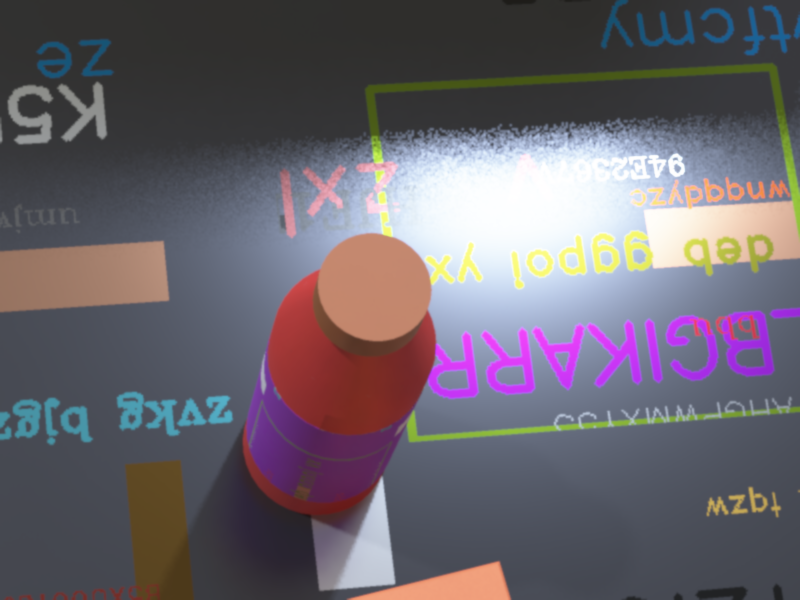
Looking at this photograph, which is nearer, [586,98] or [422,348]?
[422,348]

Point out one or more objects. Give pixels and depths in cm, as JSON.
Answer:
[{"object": "bottle", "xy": [341, 376], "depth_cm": 70.9}]

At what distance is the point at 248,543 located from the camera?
0.812 meters

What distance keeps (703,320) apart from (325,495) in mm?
145

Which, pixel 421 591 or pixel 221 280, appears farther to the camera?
pixel 221 280

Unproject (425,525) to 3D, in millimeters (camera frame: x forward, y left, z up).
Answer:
(821, -8, -70)

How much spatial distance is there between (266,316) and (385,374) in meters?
0.134

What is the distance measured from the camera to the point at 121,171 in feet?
2.779

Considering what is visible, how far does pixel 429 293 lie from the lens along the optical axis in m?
0.691

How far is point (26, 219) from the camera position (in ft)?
2.747

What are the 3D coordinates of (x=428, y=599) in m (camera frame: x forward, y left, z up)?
(0.759, -0.008, -0.086)

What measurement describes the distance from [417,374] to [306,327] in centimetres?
3.5

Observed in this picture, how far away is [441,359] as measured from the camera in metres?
0.840

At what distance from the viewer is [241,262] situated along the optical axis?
2.763 feet

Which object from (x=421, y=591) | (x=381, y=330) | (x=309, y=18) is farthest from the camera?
(x=309, y=18)

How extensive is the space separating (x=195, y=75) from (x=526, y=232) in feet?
0.392

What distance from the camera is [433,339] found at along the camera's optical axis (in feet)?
2.393

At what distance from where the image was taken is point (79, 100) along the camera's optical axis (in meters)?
0.853
